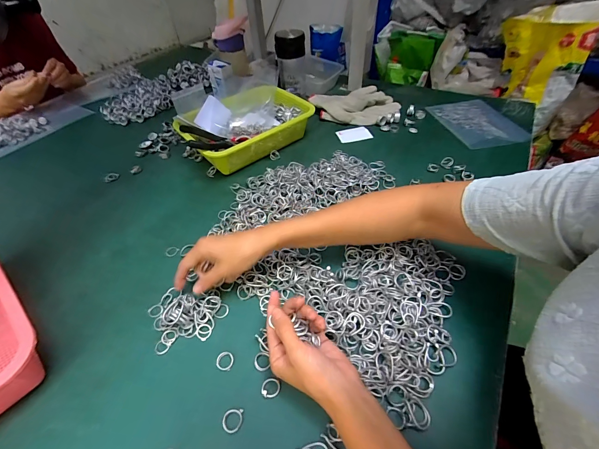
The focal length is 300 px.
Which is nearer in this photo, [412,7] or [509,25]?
[509,25]

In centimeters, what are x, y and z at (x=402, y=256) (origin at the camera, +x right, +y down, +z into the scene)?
(15.2, 4.7, 44.3)

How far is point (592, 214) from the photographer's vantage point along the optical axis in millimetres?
234

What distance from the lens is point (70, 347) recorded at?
1.271ft

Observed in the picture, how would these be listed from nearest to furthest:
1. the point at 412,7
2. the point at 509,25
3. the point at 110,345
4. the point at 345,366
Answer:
the point at 345,366 → the point at 110,345 → the point at 509,25 → the point at 412,7

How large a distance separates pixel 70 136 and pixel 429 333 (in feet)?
3.025

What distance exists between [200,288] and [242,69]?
0.693 meters

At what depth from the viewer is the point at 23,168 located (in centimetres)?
68.7

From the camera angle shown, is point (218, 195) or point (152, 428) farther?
point (218, 195)

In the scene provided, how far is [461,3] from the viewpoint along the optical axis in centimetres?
146.1

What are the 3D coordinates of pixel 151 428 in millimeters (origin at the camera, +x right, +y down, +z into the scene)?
(-159, 218, 327)

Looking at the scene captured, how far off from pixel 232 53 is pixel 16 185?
58.0 cm

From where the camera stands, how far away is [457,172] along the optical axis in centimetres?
58.1

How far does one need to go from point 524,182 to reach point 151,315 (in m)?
0.466

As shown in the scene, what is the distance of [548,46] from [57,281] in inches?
72.68

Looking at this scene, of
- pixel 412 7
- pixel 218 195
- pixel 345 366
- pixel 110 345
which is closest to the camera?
pixel 345 366

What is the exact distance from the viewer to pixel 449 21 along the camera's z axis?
154.3cm

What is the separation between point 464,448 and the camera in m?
0.297

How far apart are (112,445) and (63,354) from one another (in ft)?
0.453

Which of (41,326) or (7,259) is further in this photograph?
(7,259)

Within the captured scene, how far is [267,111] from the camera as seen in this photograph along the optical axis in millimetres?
681

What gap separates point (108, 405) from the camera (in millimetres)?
345

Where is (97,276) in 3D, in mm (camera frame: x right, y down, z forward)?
(-307, 79, 462)
